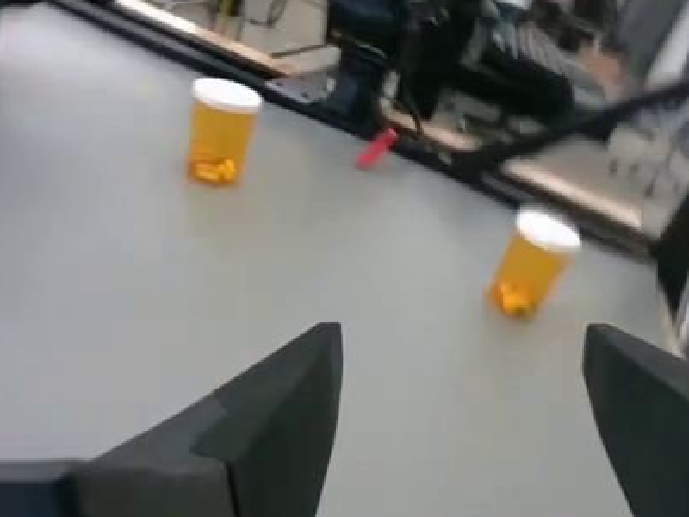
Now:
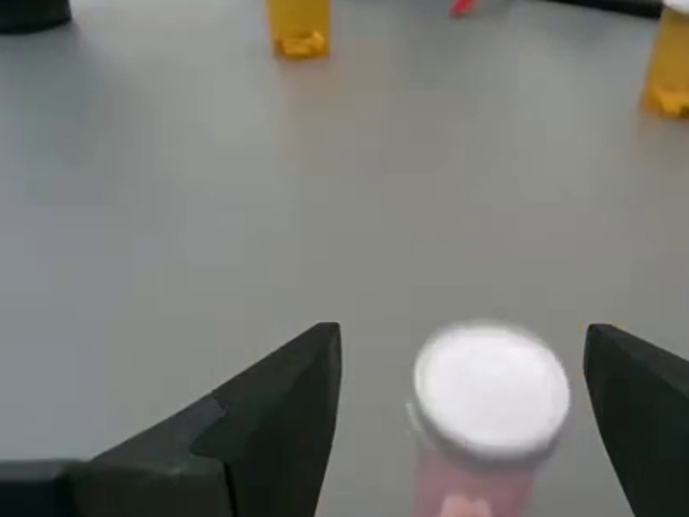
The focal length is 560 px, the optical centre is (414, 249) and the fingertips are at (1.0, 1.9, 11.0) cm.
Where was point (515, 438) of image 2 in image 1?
out of view
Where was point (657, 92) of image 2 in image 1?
[501, 288]
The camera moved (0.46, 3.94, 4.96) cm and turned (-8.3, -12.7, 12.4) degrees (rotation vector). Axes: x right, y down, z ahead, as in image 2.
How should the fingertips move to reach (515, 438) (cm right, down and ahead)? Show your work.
Match in image 1: out of view, so can't triangulate
Depth: about 9.5 cm
Right of the camera = (x - centre x) * depth / focal length = (515 - 414) * 9.5 / 560 = 1.7 cm
Down from the camera = (y - centre y) * depth / focal length = (438 - 249) * 9.5 / 560 = 3.2 cm
From the fingertips = (right, down, depth) - fingertips = (1.7, 3.2, 9.5) - (1.0, 1.9, 11.0) = (0.7, 1.3, -1.5) cm
If I closed now, would that point be between the fingertips? yes
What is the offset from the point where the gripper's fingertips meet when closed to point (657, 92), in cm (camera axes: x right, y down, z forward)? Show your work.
Match in image 1: (501, 288)
Lens distortion: small
Without the rotation = (501, 288) rotated by (8.3, 12.7, -12.4) degrees = (632, 172)
Shift in y = 172 - 92 = 80 px
Pixels from centre = 172 - 249 = -77 px
Depth = (focal length * move down - pixels from centre * move ahead) / shift = (560 * 3.94 - (-77) * 4.96) / 80 = (2206.4 - (-381.92)) / 80 = 2588.32 / 80 = 32.4 cm
Right of the camera = (x - centre x) * depth / focal length = (657 - 414) * 32.4 / 560 = 14.1 cm
Down from the camera = (y - centre y) * depth / focal length = (92 - 249) * 32.4 / 560 = -9.1 cm
From the fingertips = (right, down, depth) - fingertips = (14.1, -9.1, 32.4) - (1.0, 1.9, 11.0) = (13.1, -11.0, 21.4) cm
If I closed now, would that point be between the fingertips? no
